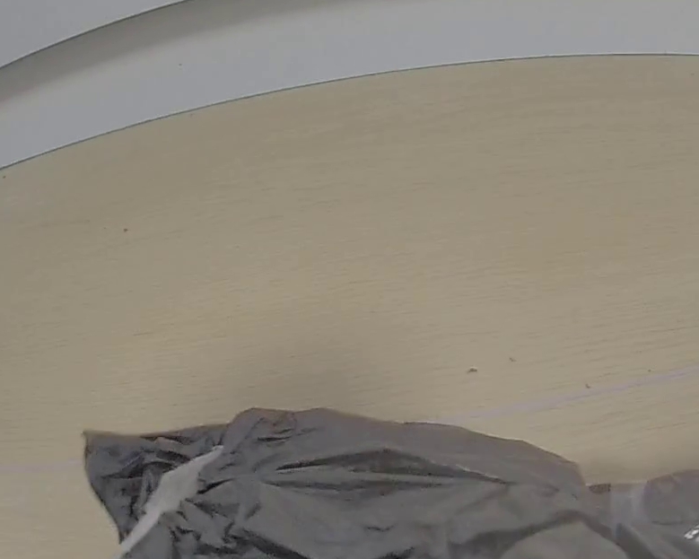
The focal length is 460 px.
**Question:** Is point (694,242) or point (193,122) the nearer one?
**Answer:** point (694,242)

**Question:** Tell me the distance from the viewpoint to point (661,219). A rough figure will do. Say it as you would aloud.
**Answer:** two hundred one millimetres

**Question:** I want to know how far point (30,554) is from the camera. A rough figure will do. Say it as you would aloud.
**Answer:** one hundred forty-eight millimetres

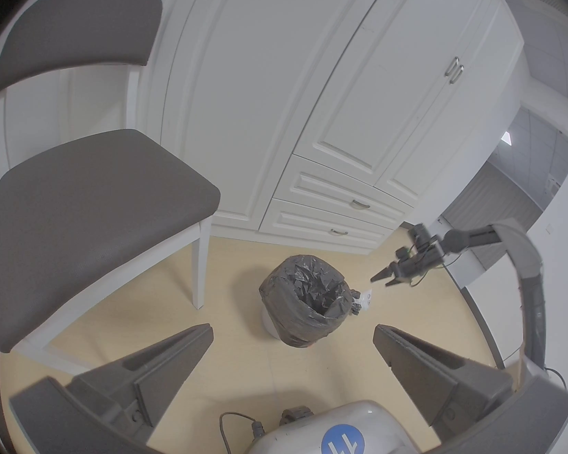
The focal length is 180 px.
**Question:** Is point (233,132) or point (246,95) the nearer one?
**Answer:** point (246,95)

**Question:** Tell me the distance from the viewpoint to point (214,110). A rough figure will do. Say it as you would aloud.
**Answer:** four hundred twenty-six millimetres

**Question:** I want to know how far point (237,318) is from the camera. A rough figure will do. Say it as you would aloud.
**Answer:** five hundred forty-five millimetres

